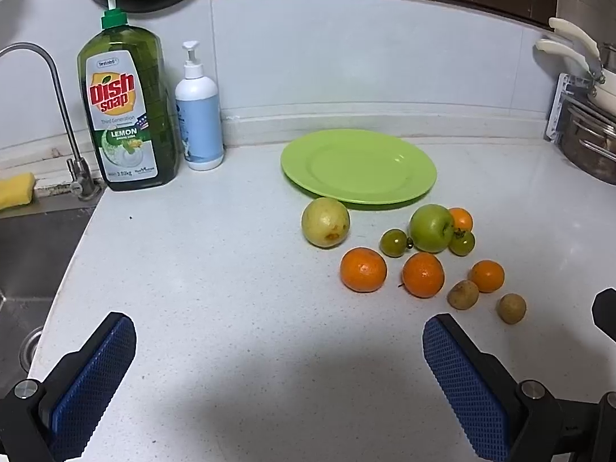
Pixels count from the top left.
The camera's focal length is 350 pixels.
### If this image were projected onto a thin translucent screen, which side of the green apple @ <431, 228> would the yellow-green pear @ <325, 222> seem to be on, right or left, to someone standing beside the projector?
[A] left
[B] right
[A]

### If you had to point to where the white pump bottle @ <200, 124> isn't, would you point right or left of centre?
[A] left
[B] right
[B]

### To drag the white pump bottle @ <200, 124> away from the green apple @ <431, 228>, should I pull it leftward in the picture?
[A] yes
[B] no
[A]

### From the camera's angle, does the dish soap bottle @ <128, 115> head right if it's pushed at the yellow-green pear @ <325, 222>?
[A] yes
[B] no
[A]

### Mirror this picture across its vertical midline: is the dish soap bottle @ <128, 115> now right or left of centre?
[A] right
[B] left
[A]

